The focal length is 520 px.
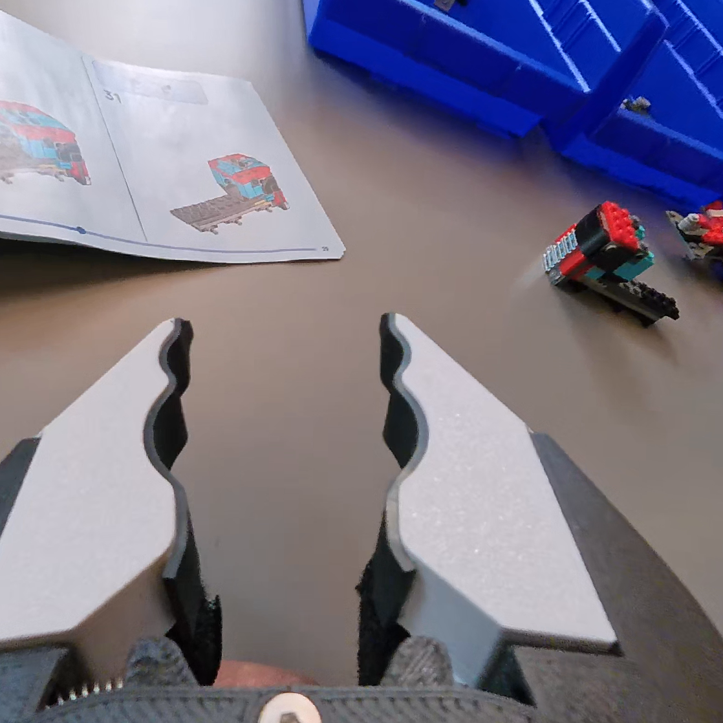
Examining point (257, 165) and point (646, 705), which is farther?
point (257, 165)

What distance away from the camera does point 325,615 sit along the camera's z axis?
160mm

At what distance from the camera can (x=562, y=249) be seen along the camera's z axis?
13.40 inches

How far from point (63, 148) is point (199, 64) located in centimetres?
12.8

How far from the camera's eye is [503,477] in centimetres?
8.7

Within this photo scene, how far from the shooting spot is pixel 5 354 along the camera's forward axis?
5.87 inches

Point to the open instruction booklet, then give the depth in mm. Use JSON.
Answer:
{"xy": [4, 132], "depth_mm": 170}

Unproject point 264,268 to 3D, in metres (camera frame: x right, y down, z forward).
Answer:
(-0.046, -0.041, 0.227)

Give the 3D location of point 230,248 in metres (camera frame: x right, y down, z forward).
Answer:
(-0.059, -0.048, 0.220)

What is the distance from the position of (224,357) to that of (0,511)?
0.123m

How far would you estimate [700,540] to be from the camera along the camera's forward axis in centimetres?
27.6

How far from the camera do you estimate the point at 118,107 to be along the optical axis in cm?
22.7

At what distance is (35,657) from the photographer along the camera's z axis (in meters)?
0.054

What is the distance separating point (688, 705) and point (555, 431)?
0.699 feet

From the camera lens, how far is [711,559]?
272 mm
